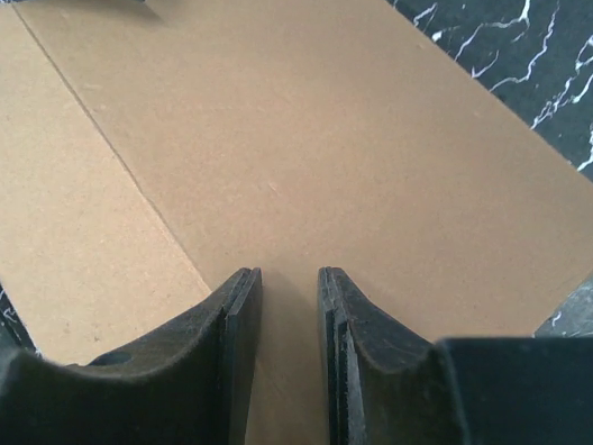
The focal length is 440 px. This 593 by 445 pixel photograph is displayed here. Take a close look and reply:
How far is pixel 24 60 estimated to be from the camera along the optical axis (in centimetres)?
18.9

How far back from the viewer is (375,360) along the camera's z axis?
2.61 inches

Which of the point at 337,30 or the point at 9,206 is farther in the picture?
the point at 337,30

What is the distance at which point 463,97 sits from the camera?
22.6cm

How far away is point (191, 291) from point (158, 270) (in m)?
0.014

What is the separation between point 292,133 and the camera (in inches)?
7.58

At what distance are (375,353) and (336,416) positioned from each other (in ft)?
0.090

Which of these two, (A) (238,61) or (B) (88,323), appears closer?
(B) (88,323)

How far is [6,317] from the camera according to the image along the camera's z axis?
0.445 metres

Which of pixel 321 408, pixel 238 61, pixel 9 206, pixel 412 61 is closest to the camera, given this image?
pixel 321 408

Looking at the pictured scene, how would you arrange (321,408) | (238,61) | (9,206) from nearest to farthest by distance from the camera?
(321,408)
(9,206)
(238,61)

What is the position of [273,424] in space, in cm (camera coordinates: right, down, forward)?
(-0.7, 6.2, 13.4)

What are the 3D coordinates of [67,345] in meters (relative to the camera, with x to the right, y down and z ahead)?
(-0.073, 0.039, 0.142)

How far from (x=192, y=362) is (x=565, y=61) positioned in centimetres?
30.5

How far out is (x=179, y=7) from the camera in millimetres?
220

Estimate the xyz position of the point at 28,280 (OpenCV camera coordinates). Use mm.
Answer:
(-90, 20, 150)

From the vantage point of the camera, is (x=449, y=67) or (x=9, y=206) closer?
(x=9, y=206)

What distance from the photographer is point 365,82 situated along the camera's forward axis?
0.709ft

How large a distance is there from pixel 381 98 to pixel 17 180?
6.22 inches

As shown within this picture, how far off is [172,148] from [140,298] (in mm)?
61

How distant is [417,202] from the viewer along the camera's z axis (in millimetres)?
186

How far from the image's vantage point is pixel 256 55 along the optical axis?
0.212m

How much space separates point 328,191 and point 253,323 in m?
0.070
